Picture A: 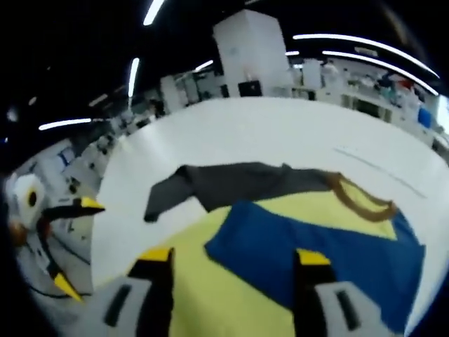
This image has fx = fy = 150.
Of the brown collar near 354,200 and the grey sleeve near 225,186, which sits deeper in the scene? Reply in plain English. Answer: That's the grey sleeve.
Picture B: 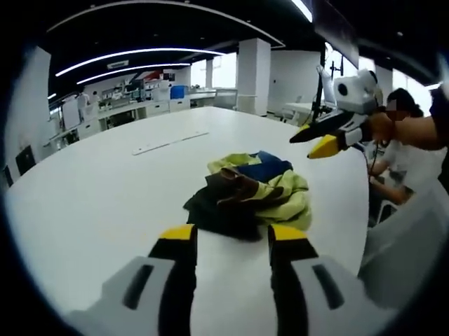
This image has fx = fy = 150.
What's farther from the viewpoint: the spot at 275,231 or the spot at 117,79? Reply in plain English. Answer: The spot at 117,79 lies farther out.
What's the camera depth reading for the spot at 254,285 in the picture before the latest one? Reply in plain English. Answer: Approximately 4.7 inches.
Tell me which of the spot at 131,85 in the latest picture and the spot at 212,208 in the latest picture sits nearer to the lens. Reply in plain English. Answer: The spot at 212,208 in the latest picture.
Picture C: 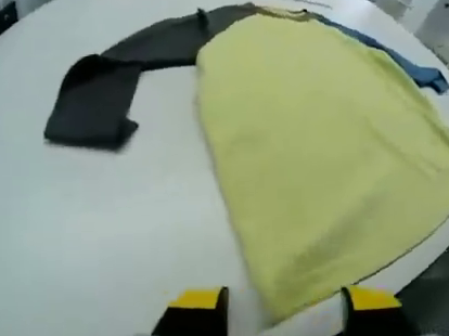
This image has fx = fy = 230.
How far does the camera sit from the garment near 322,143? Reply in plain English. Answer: 7.4 inches from the camera.
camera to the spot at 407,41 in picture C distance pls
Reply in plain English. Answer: 18.2 inches.
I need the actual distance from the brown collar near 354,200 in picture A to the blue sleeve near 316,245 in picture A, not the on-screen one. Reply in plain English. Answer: Roughly 4.0 inches.
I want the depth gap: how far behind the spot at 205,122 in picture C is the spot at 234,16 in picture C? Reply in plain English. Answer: Close to 4.7 inches.
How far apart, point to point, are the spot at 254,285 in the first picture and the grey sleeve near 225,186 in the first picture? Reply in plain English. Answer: About 6.4 inches.
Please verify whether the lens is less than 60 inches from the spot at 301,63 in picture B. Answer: no
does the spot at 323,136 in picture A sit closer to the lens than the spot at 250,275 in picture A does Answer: no
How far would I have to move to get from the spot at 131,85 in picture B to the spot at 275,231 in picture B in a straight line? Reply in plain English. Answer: About 254.2 inches.
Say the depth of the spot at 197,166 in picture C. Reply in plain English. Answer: 6.8 inches or so.
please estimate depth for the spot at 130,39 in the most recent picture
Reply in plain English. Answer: 10.4 inches from the camera.
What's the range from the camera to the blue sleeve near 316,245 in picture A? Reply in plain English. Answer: Close to 5.3 inches.
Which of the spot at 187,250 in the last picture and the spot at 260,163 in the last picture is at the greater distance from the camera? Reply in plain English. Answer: I'd go with the spot at 260,163 in the last picture.
